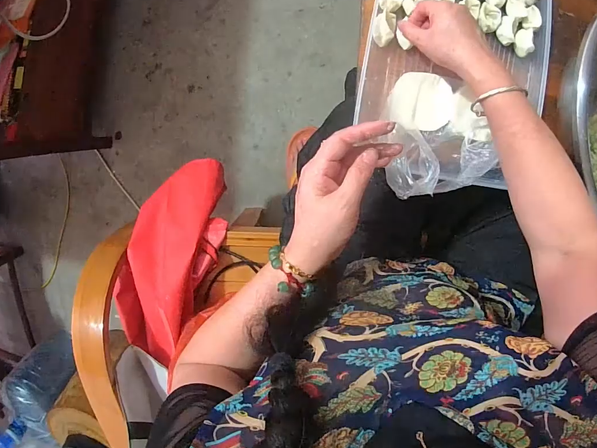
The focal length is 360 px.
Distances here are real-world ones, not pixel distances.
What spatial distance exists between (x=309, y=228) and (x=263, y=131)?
695mm

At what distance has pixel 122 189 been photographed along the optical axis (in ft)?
3.280

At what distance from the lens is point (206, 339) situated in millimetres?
369

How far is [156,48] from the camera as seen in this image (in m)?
0.891

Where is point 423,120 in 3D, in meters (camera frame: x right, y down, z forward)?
(0.150, -0.127, 0.402)

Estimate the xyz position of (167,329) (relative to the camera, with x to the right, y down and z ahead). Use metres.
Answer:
(-0.223, 0.173, 0.548)

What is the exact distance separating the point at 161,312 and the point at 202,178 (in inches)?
9.79

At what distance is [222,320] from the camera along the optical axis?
36.6 cm

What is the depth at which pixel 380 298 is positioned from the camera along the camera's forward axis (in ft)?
1.156

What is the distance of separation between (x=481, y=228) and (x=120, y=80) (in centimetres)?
103.3

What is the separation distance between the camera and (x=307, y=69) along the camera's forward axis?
0.908 m

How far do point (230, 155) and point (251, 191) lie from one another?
117 millimetres

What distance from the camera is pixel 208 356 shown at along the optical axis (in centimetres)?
36.1

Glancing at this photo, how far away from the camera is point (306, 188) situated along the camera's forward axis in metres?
0.306

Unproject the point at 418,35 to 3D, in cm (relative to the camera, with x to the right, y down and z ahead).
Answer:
(12.5, -20.9, 33.7)

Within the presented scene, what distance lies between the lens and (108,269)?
51.8cm

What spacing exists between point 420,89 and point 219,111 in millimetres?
668
